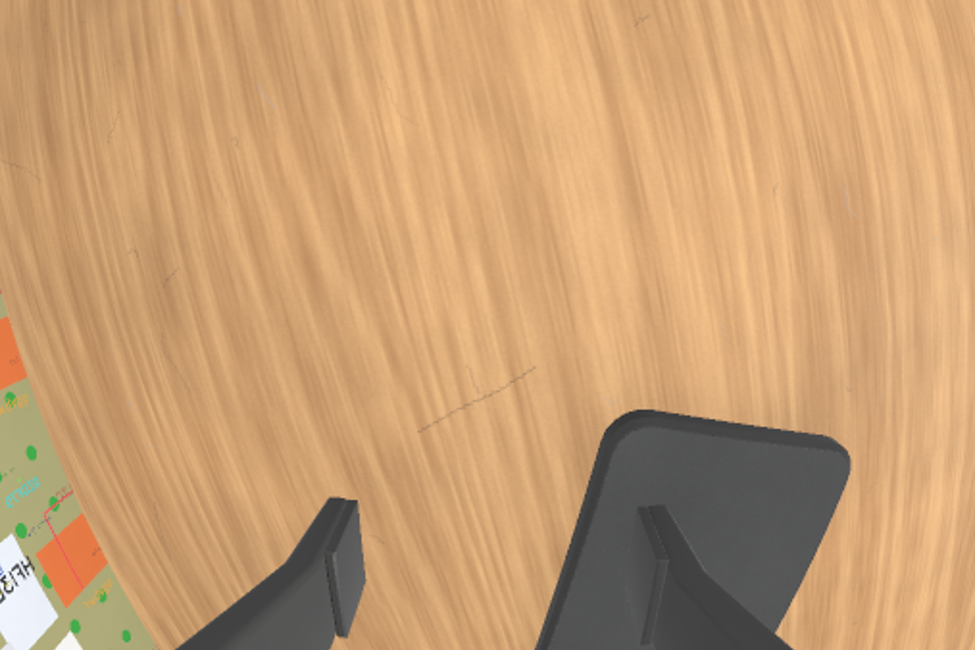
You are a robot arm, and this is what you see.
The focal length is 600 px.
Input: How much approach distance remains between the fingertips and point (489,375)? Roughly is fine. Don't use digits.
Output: Two centimetres
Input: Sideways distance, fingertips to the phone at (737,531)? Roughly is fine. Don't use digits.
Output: Six centimetres to the right
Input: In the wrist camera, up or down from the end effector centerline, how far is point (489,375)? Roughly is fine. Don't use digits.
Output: Three centimetres up
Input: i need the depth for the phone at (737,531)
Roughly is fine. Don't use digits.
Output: Fourteen centimetres
